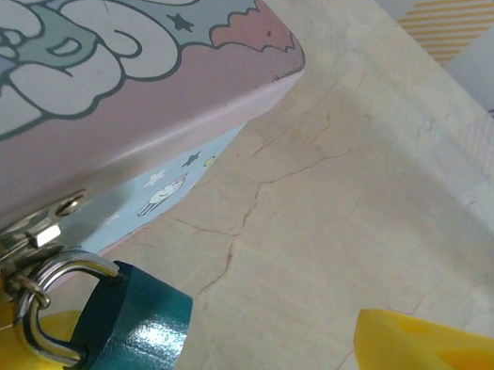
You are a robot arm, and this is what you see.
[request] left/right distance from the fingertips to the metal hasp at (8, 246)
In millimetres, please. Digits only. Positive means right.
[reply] -31
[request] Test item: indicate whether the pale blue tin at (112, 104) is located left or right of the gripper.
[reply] left
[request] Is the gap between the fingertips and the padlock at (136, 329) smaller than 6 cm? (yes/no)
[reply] yes
